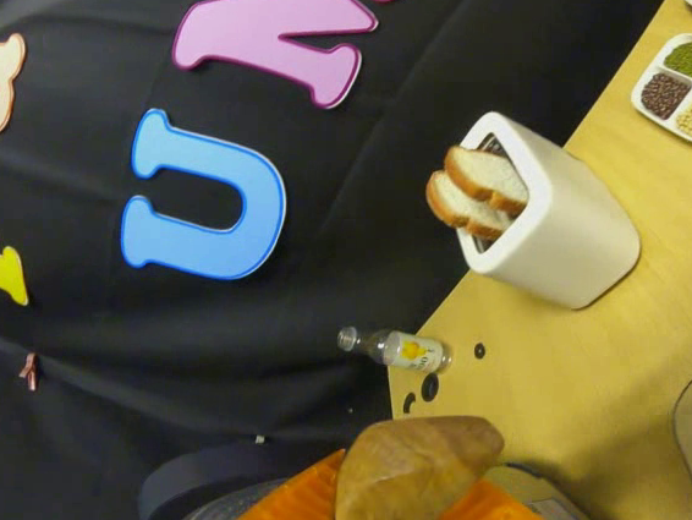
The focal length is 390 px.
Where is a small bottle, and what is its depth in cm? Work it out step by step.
Pixel: (400, 350)
Endpoints: (338, 337), (448, 360)
Size in the image = √((448 - 338)² + (360 - 337)²) = 112 px
True size ≈ 18.9 cm
Depth = focal length × true size / size in the image = 390 × 18.9 / 112 = 65.8 cm
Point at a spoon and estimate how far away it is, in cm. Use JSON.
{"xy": [411, 483], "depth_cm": 8.2}
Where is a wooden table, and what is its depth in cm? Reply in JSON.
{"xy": [633, 343], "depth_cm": 34.0}
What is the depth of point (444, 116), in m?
0.566
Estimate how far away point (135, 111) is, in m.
0.530
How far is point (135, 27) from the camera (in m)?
0.424
